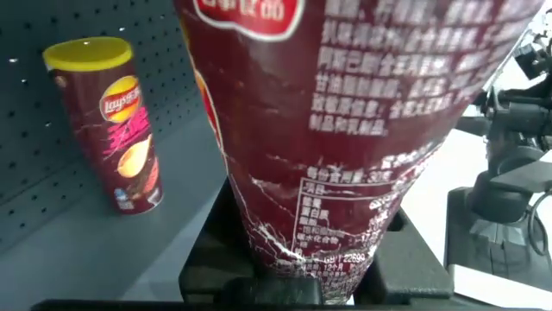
Q1. how long is the thing, the small can at (109, 130)
A1. 7.9 inches

Q2. Give me the range from the camera to the small can at (109, 130).
A2. 11.1 inches

Q3. What's the camera depth reading for the held can at (346, 148)?
A3. 1.8 inches

